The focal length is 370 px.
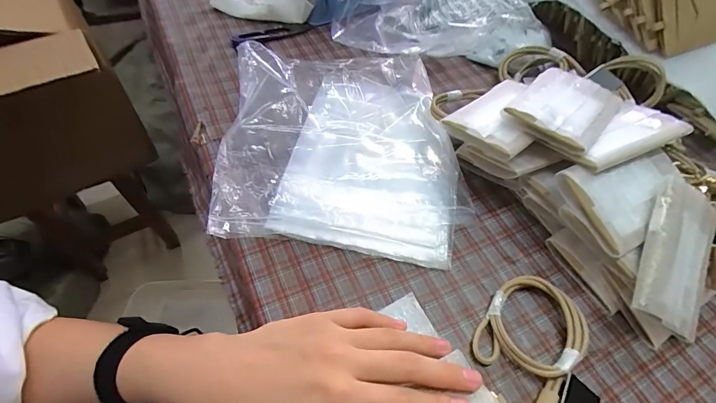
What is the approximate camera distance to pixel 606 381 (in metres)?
0.281

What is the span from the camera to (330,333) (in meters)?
0.257

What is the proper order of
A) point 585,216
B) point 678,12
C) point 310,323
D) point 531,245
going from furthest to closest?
point 678,12, point 531,245, point 585,216, point 310,323

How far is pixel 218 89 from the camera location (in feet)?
1.423

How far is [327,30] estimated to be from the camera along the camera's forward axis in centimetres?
52.6

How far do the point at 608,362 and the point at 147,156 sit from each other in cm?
88.7

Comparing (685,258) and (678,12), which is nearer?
(685,258)

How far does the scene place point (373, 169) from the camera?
1.233ft

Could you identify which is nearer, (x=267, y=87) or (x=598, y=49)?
(x=267, y=87)

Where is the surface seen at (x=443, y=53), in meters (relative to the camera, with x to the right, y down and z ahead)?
(0.111, -0.193, 0.481)

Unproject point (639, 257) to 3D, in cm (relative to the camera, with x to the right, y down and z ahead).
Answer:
(22.4, 4.5, 29.4)

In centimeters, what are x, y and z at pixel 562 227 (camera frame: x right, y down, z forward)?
(19.0, 2.5, 34.4)

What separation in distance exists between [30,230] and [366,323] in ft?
3.425

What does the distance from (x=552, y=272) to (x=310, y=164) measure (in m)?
0.244

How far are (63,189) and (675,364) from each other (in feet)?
3.399

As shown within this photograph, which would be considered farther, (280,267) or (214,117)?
(214,117)

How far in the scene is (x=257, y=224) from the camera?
32.3 centimetres

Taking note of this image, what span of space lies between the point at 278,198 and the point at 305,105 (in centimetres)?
13.2

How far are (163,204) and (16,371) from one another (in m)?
0.987

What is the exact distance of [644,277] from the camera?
28.3cm

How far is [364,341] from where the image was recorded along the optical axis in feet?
0.842

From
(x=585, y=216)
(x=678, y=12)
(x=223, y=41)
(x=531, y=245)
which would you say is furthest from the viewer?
(x=223, y=41)

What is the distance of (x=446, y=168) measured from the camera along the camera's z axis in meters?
0.384
